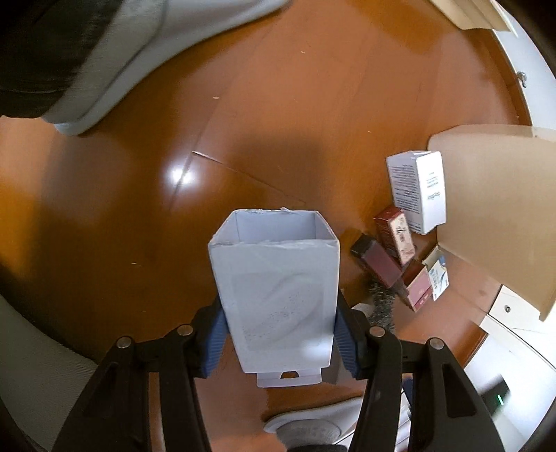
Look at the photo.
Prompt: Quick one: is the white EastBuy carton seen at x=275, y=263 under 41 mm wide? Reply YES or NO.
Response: NO

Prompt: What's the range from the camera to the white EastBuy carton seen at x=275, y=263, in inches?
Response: 3.3

